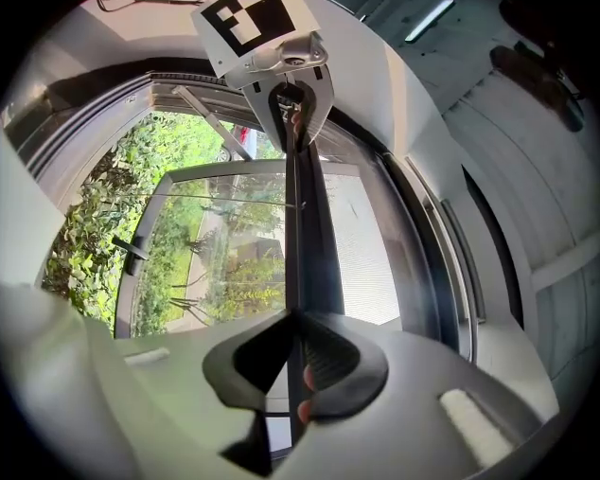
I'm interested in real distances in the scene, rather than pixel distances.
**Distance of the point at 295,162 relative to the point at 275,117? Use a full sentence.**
Between the point at 275,117 and the point at 295,162, the distance is 6.4 centimetres.

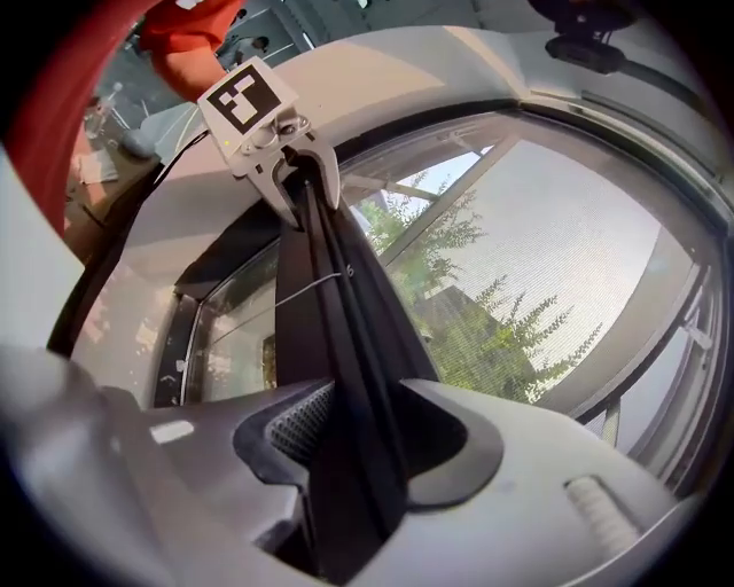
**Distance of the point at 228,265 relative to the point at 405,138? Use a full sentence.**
Between the point at 405,138 and the point at 228,265, the distance is 64.2 centimetres.

